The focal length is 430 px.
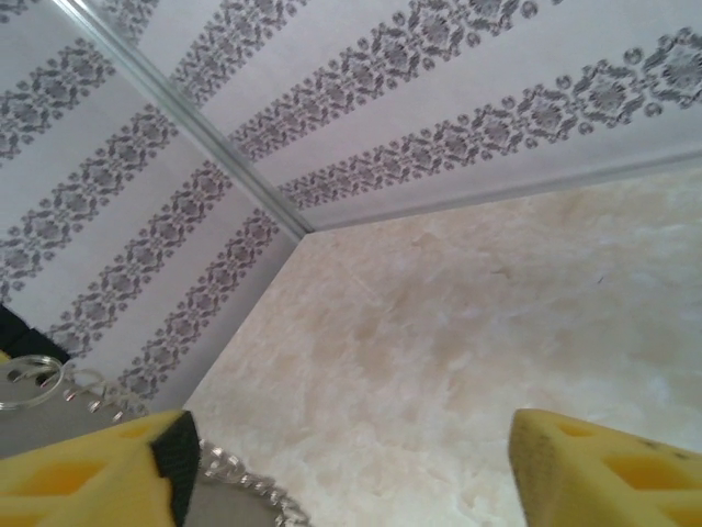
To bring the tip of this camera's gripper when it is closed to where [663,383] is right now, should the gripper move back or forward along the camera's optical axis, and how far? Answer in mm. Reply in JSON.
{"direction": "forward", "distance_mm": 184}

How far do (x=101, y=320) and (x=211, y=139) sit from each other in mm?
377

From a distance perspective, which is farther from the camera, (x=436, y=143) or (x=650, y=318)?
(x=436, y=143)

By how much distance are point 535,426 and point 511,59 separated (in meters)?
0.433

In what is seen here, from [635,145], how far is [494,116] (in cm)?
14.4

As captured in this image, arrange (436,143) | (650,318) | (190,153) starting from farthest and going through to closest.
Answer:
(190,153)
(436,143)
(650,318)

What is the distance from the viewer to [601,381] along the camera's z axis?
0.995ft

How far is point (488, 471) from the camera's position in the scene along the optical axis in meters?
0.314

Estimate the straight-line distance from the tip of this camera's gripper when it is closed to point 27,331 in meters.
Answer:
0.204

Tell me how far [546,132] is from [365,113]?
23.4 cm

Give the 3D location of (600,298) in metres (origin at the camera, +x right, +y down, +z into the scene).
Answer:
(0.202, 0.024, 0.348)

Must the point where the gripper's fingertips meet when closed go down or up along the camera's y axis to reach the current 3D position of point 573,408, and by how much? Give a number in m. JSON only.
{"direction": "down", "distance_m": 0.065}

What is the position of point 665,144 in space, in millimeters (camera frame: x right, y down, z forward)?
(300, -118, 408)

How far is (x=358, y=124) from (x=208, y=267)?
408 mm

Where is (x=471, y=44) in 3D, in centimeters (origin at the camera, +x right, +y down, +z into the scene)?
(12.1, -22.5, 43.2)

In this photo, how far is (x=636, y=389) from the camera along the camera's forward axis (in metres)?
0.285

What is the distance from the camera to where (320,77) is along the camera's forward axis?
1.882ft

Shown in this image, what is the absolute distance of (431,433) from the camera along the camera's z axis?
1.212 feet

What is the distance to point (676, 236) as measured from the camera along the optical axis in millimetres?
339

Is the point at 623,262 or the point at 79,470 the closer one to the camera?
the point at 79,470

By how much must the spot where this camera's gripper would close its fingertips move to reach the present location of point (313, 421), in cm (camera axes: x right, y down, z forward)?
(-4.3, 13.6, 39.1)

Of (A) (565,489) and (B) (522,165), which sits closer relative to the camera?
(A) (565,489)

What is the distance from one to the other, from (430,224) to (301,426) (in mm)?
311

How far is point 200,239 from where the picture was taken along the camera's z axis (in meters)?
0.816

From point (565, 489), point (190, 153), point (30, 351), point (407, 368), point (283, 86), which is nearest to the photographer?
point (565, 489)

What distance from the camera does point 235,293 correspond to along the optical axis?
85.4 cm

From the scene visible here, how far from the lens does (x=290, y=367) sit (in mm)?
591
